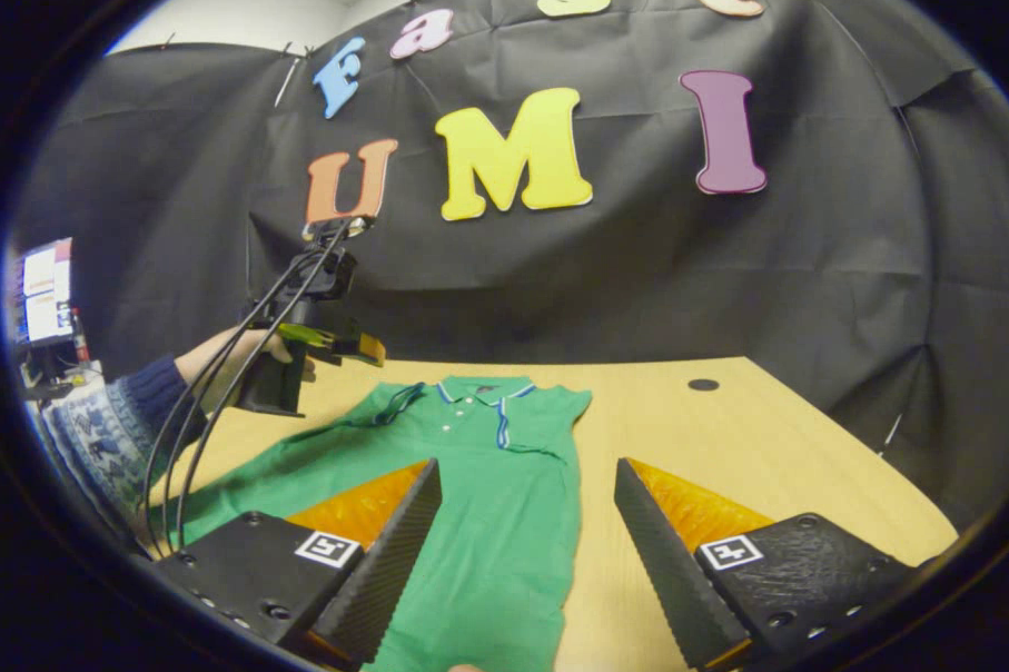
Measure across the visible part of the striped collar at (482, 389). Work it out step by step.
Real size ≈ 16.1 cm
Opposite edges: (437, 389), (531, 391)
Size in pixels = √((531 - 437)² + (391 - 389)²) = 94 px
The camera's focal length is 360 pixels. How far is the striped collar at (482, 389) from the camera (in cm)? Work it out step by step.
Distance = focal length × real size / size in pixels = 360 × 16.1 / 94 = 61.7 cm
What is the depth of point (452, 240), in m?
0.764
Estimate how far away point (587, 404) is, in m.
0.512
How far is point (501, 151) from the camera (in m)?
0.697
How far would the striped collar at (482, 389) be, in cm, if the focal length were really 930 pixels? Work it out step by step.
Distance = focal length × real size / size in pixels = 930 × 16.1 / 94 = 159.3 cm
